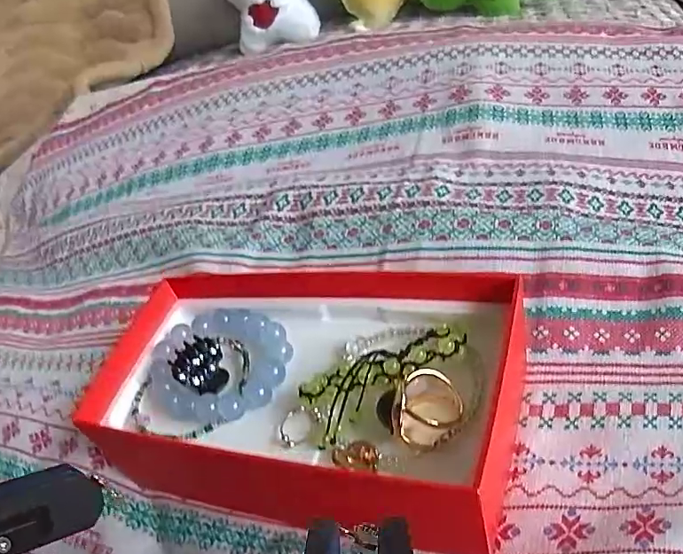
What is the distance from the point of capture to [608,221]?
0.913ft

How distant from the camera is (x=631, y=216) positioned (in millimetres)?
279

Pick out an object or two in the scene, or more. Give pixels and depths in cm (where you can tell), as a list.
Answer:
- beige blanket (23, 28): 83.3 cm
- pale blue bead bracelet (236, 405)
- green bead bracelet (342, 383)
- open red box (289, 485): 17.9 cm

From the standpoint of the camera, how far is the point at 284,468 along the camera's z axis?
17.0cm

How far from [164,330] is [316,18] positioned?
53.2cm

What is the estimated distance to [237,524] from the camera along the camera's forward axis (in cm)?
21.7

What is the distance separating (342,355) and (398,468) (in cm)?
6.3

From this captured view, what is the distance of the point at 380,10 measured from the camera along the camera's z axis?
62.0 cm

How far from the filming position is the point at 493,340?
7.98 inches

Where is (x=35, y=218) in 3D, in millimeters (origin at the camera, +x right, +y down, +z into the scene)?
(-387, -93, 619)

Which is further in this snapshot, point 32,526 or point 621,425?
point 621,425

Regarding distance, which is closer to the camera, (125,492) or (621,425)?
(621,425)

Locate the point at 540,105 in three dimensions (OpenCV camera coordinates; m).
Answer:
(0.140, -0.130, 0.367)

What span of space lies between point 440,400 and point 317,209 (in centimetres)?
19.1

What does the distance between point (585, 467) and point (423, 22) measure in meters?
0.565

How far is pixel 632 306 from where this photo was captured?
0.238 metres

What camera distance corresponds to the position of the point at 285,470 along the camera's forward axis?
6.75 inches

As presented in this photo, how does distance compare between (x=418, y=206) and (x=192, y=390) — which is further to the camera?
(x=418, y=206)
